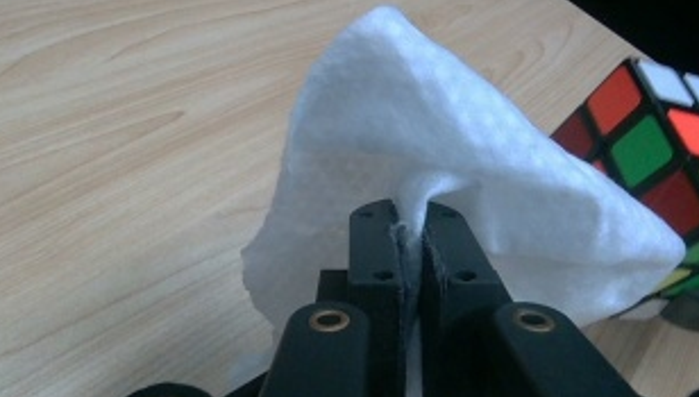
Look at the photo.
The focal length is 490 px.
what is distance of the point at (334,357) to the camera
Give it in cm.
6.3 centimeters

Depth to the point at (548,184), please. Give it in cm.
9.6 centimeters

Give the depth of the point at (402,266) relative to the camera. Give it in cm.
9.1 centimeters

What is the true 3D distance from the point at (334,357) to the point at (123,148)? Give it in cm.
18.2 centimeters

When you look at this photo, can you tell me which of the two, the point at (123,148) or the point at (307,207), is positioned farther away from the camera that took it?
the point at (123,148)

